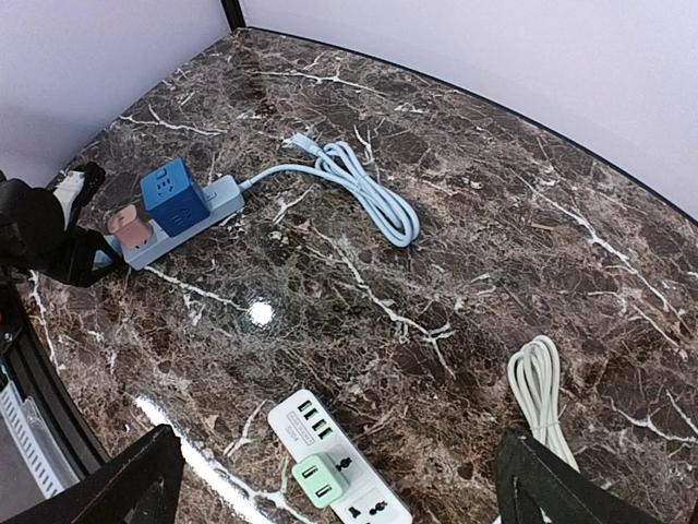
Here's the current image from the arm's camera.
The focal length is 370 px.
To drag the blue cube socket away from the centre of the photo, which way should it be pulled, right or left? left
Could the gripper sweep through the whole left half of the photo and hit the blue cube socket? yes
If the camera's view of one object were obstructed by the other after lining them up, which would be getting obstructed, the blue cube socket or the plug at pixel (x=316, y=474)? the blue cube socket
